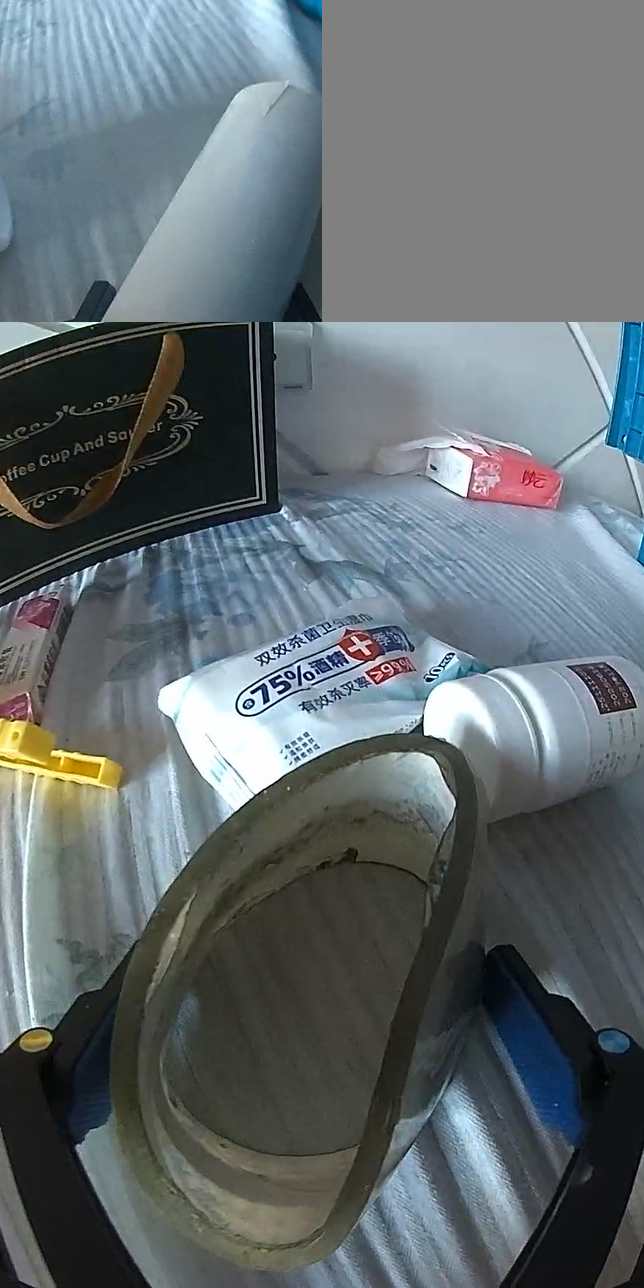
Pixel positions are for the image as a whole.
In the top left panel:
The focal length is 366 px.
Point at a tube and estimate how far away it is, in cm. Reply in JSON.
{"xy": [230, 240], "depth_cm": 9.0}
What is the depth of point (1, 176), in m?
0.144
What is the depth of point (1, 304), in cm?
11.2
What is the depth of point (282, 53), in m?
0.187
